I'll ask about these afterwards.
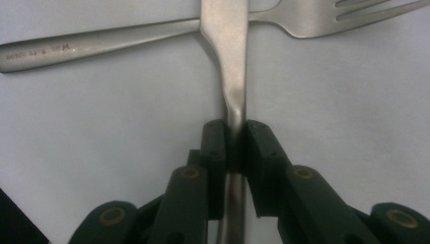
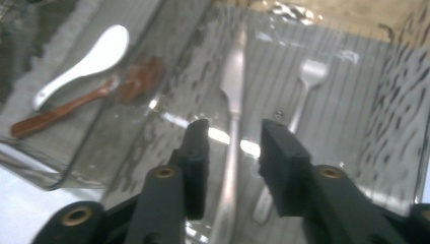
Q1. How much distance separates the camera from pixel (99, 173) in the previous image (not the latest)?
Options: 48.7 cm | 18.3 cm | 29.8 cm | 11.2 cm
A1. 11.2 cm

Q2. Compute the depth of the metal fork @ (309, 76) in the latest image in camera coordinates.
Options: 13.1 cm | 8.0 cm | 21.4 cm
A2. 21.4 cm

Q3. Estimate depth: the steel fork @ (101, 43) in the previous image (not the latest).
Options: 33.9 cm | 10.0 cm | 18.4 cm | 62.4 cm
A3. 10.0 cm

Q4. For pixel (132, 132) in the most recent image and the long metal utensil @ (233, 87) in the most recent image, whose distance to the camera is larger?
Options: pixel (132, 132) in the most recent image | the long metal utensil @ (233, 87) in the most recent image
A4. the long metal utensil @ (233, 87) in the most recent image

